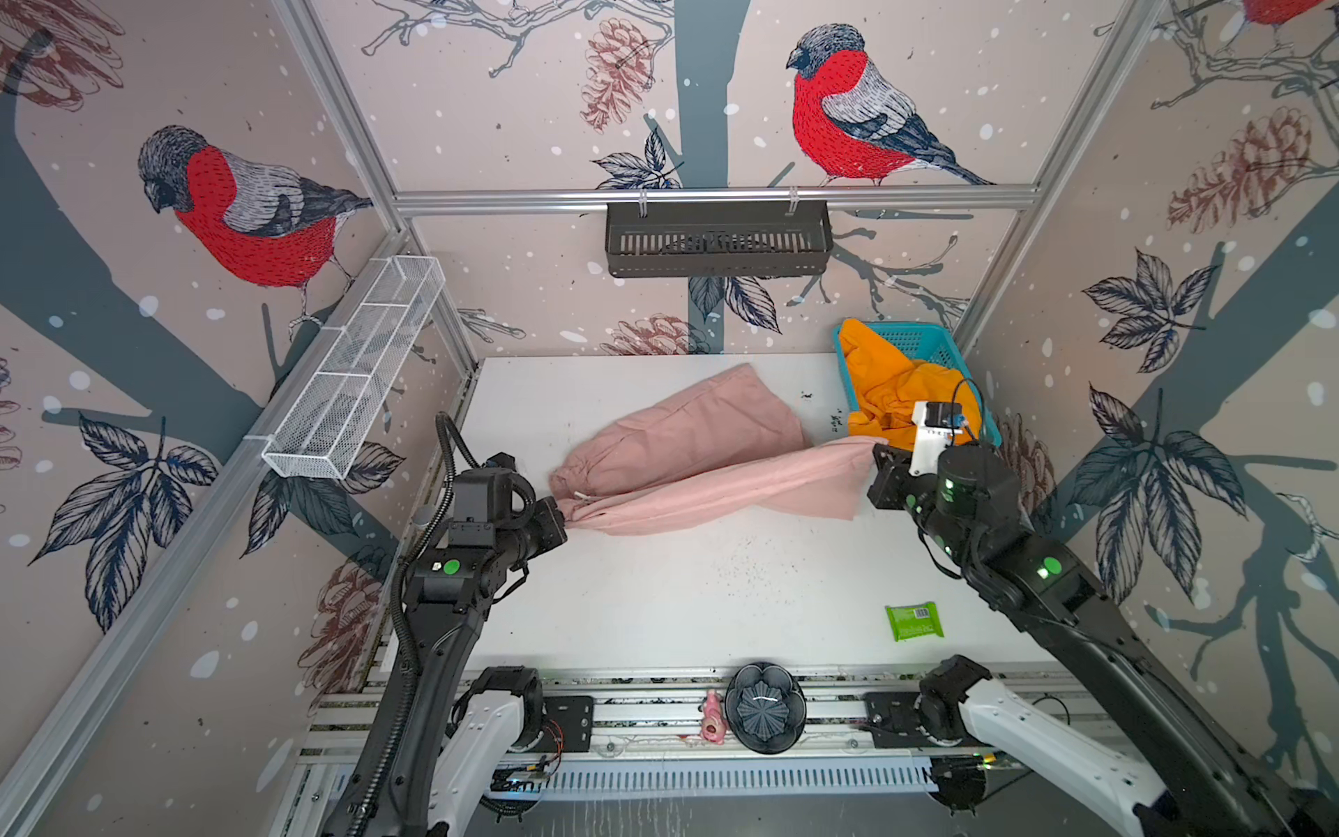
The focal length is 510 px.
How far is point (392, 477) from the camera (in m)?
0.966
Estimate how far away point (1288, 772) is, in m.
0.570
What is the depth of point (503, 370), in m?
1.223
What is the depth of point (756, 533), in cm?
94.5
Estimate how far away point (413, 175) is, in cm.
92.0
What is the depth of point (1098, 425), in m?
0.814
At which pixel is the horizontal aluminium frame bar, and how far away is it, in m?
(631, 201), 0.914 m
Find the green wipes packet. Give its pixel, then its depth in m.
(922, 619), 0.833 m
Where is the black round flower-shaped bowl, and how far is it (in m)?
(765, 707), 0.750 m
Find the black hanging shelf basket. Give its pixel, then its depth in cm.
(791, 236), 95.6 cm
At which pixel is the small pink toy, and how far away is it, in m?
(715, 723), 0.713 m
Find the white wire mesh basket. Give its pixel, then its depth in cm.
(355, 360), 80.2 cm
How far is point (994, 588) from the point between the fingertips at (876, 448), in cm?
26.0
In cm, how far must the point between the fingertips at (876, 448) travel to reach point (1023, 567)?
26.1
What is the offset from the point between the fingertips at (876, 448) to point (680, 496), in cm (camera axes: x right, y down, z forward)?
-27.5, 7.3, 2.5
